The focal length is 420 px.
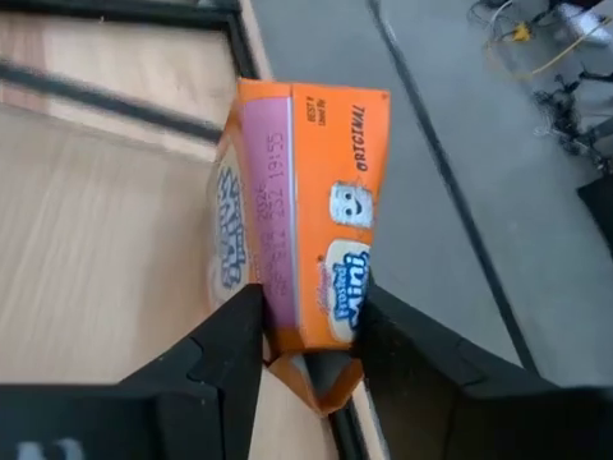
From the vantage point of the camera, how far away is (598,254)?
86.90 inches

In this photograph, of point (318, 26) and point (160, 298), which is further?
point (318, 26)

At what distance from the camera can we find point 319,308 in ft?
0.30

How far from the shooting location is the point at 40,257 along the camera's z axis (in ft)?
0.58

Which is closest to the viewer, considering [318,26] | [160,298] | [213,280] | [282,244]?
[282,244]

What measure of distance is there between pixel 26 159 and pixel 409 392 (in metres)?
0.20

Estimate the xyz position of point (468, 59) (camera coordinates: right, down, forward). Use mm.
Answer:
(884, -939, 2356)

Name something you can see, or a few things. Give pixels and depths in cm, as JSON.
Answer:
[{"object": "orange cereal box", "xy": [308, 210], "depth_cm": 9.8}]

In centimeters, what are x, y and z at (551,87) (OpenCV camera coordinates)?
(146.9, -85.9, 261.7)

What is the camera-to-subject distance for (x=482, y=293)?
175.5 centimetres

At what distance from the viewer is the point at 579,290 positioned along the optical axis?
2.04m

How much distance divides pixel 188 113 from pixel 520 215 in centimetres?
199.9

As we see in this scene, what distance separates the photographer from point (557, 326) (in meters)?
1.88

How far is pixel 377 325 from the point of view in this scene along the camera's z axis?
0.297 ft

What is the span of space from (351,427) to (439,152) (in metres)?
1.78

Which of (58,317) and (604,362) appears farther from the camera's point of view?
(604,362)

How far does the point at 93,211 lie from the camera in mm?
195

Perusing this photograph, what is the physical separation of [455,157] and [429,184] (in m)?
0.26
